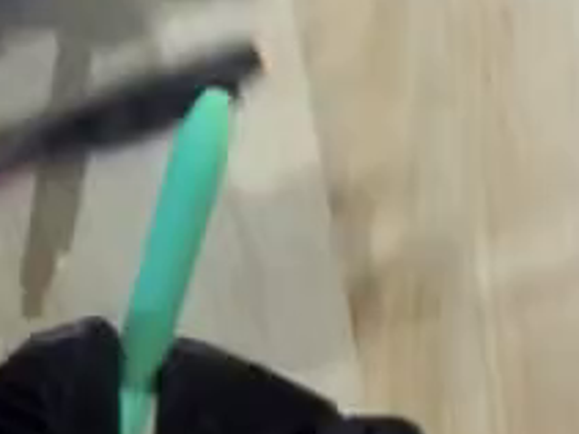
What's the depth to the point at x=264, y=185?
A: 17.2 cm
B: 9.3 cm
C: 5.0 cm
D: 31.8 cm
D: 31.8 cm
How far away from the viewer does the point at x=396, y=402 sit?
A: 36.8 cm
B: 24.3 cm
A: 36.8 cm
the camera and the point at x=286, y=352 less than 50 cm apart?
A: Yes
B: No
A: Yes
What is the depth value of the point at x=448, y=270?
A: 6.1 cm
B: 35.3 cm
C: 19.7 cm
D: 10.9 cm
B: 35.3 cm
